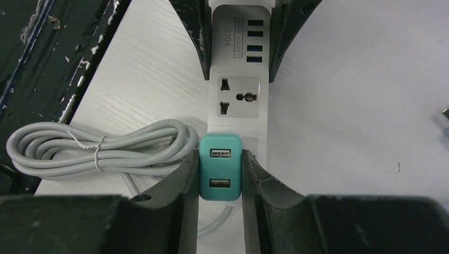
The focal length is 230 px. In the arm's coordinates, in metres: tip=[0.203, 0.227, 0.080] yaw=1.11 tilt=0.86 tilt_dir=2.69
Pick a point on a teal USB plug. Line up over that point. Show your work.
Teal USB plug: at (220, 145)
Spot straight below the gripper: (220, 153)
Offset right in the image ≈ 0.000 m
Offset up in the image ≈ 0.007 m
Image right, in the arm's axes = (cos(yaw), sin(yaw)) = (cos(1.11), sin(1.11)) = (0.445, 0.896)
Image up, in the arm's axes = (-sin(yaw), cos(yaw)) = (-0.896, 0.445)
Move = offset right * image right + offset up * image up = 0.000 * (0.445, 0.896) + 0.007 * (-0.896, 0.445) = (-0.006, 0.003) m
Target = tip + move = (0.203, 0.227) + (-0.006, 0.003) = (0.197, 0.230) m
Length of the move = sqrt((-0.006)^2 + 0.003^2) = 0.007 m
Already lined up (within 0.02 m)? 0.007 < 0.02, so yes
